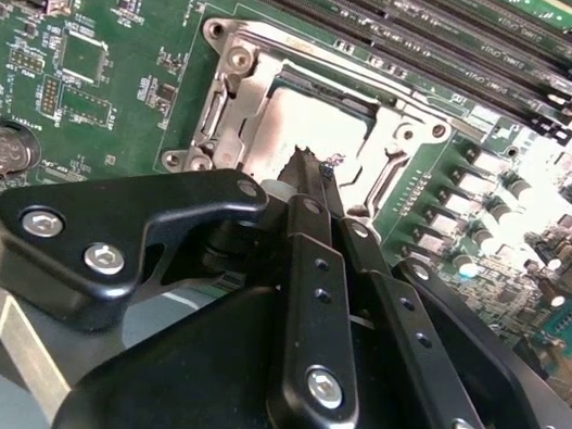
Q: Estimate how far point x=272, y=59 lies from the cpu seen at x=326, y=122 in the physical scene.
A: The distance is about 3.0 cm.
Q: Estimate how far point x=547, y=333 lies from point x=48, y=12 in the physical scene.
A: The distance is about 26.0 cm.
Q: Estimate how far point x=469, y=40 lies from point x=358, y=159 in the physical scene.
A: The distance is about 5.7 cm.
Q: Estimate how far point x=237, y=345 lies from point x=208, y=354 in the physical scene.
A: The distance is about 0.6 cm.
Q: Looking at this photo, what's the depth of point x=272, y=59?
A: Estimated at 15.4 cm.
